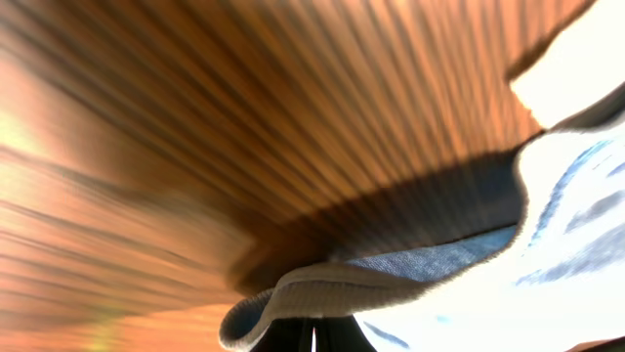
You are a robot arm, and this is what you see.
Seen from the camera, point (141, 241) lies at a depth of 62 millimeters.
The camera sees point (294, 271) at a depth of 83 millimeters.
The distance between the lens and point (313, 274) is 79 millimeters.
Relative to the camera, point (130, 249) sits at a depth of 63 millimeters.
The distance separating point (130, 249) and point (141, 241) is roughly 4 millimeters.
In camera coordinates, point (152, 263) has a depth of 68 millimeters.
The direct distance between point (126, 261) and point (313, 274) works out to 42 millimeters.
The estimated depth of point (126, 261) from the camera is 65 millimeters.
